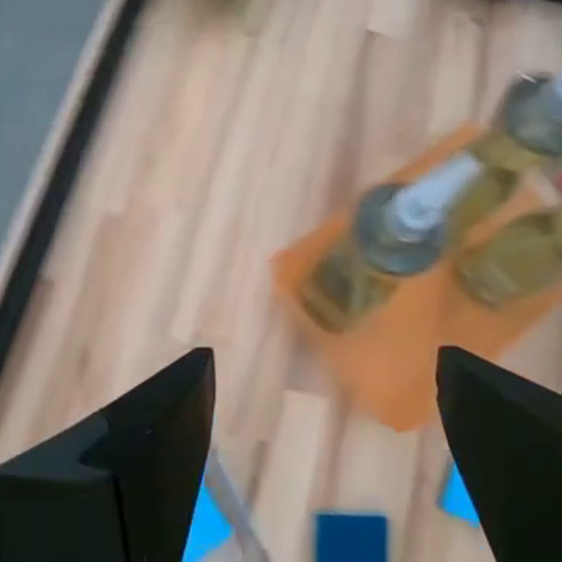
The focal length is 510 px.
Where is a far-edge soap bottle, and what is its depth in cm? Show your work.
Position in the image: (395, 242)
Endpoints: (359, 203), (425, 270)
Span in pixels = √((425 − 359)² + (270 − 203)²) = 94 px
Real span ≈ 5.7 cm
Distance = focal length × real span ÷ span in pixels = 510 × 5.7 ÷ 94 = 30.9 cm
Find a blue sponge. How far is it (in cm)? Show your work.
Position in the image: (350, 533)
Endpoints: (316, 537), (387, 537)
Span in pixels = 387 − 316 = 71 px
Real span ≈ 6.3 cm
Distance = focal length × real span ÷ span in pixels = 510 × 6.3 ÷ 71 = 45.3 cm
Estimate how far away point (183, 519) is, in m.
0.086
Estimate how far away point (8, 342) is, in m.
0.452
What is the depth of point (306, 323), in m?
0.487
